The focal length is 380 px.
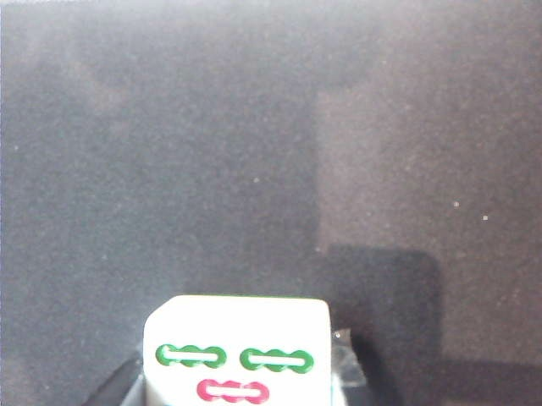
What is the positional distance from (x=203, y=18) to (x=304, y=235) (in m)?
0.069

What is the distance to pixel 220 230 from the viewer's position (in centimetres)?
11.2

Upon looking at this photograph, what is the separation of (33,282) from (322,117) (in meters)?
0.101

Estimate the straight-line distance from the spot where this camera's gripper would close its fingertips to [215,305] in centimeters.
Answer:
1.4

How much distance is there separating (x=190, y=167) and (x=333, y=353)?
64 mm

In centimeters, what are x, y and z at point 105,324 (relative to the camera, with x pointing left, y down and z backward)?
(5.3, 3.7, -11.8)

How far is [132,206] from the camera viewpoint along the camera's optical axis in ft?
0.377

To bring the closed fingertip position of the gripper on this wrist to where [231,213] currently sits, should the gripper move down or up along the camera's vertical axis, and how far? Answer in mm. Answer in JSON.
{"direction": "up", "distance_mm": 35}

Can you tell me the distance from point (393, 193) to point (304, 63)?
4.4 centimetres

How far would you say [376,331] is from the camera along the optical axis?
0.109m

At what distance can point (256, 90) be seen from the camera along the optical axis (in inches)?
4.31

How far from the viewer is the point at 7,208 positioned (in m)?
0.119

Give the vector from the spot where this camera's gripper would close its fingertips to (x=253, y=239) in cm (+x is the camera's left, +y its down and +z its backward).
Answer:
(-0.2, -2.8, -1.7)

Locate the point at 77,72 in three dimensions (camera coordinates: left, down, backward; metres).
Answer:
(0.060, -0.039, -0.115)

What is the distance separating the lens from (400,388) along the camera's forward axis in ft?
0.357

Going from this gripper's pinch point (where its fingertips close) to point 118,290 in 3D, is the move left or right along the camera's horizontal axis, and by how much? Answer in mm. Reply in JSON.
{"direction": "left", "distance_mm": 39}

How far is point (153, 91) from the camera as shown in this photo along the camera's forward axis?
0.113 m

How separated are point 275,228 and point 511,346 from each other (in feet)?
0.237

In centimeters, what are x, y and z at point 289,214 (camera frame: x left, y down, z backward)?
(-0.3, 0.3, -11.0)

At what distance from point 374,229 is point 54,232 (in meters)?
0.096

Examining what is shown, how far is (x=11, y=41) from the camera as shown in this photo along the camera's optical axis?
0.383 ft

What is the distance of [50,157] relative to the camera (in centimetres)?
11.7
